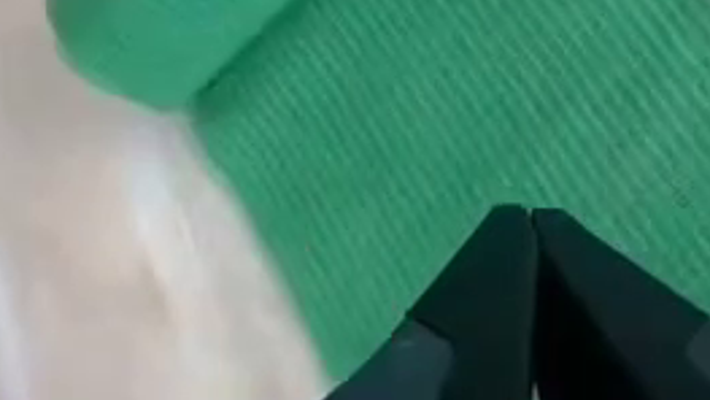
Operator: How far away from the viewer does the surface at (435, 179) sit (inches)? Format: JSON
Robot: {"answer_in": 6.5}
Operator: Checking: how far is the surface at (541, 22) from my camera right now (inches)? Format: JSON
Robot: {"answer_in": 6.2}
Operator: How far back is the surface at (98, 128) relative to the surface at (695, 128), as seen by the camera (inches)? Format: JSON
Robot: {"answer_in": 2.6}
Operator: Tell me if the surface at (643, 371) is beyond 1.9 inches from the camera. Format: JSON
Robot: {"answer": true}
